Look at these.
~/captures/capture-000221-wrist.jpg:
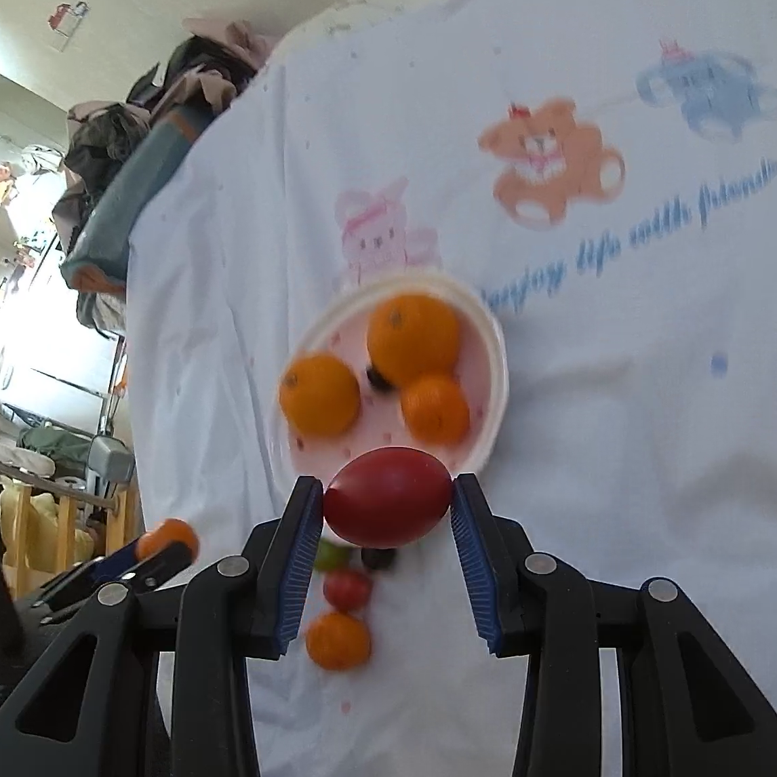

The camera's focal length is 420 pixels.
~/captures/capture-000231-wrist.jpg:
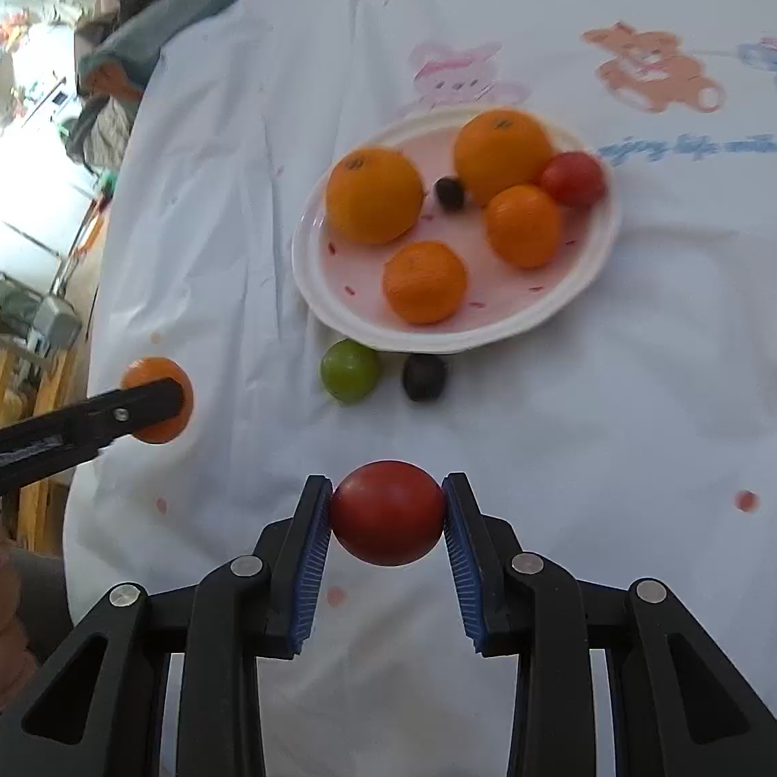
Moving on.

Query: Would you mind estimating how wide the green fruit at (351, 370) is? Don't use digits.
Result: three centimetres
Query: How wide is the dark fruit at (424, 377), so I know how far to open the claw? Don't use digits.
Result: two centimetres
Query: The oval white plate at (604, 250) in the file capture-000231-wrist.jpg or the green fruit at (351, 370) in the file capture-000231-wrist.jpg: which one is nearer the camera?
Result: the oval white plate
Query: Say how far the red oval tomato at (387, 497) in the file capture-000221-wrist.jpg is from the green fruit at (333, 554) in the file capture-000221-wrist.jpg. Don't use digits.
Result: seventeen centimetres
